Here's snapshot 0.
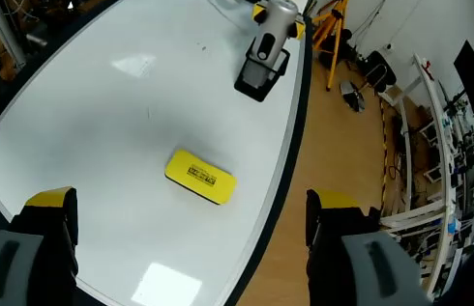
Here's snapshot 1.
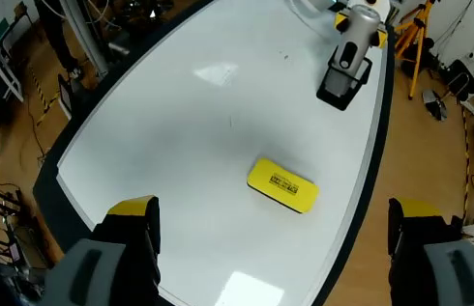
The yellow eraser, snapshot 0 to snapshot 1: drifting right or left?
right
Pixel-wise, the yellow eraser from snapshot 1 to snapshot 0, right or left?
left
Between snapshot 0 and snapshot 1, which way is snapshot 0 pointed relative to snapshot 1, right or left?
right
